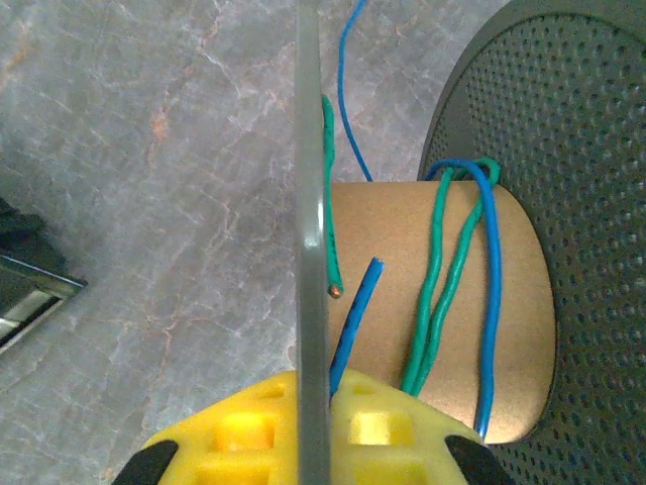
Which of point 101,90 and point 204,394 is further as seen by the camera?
point 204,394

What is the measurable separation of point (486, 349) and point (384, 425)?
66 mm

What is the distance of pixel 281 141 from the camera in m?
0.299

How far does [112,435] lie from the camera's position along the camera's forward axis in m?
0.307

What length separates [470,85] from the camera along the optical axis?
6.27 inches

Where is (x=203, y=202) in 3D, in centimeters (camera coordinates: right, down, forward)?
(-8.6, -3.0, 29.6)

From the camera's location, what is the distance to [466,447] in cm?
6.1

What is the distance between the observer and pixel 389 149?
313mm

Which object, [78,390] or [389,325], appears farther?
[78,390]

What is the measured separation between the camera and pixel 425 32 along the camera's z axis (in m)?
0.306

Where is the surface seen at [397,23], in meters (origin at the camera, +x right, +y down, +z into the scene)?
(0.060, -0.168, 0.301)

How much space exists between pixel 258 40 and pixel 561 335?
270 mm

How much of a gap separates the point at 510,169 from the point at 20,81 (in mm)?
311

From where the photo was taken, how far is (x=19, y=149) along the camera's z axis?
273mm

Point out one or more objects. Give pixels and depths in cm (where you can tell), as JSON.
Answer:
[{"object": "cables", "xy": [444, 293]}, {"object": "brown core", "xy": [382, 224], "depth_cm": 13.8}, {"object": "spool", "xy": [389, 243], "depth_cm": 13.5}, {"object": "blue cable", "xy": [340, 91]}]

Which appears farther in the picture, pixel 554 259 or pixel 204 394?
pixel 204 394

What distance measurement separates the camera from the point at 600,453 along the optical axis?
104 millimetres

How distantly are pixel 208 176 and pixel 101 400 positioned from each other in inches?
7.51
